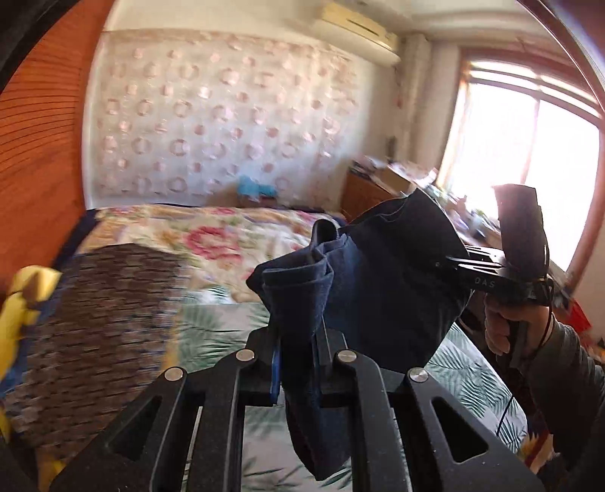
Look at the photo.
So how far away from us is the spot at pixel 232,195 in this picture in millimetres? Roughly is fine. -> It's 1847 millimetres away.
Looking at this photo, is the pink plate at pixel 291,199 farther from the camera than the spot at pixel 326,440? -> I can't find the pink plate in this picture.
